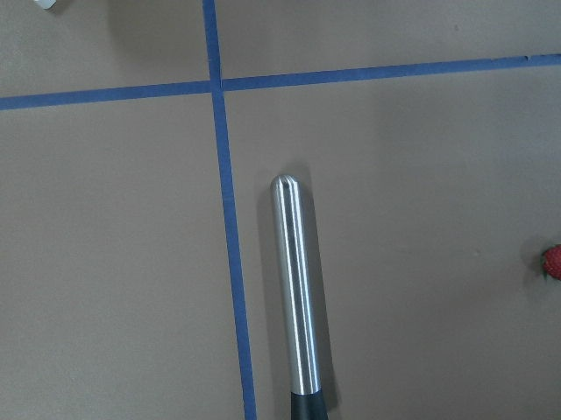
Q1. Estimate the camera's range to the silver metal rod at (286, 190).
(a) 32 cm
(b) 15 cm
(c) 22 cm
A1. (a)

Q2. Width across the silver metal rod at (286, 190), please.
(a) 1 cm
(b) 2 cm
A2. (b)

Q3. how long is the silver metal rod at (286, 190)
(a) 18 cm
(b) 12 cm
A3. (a)

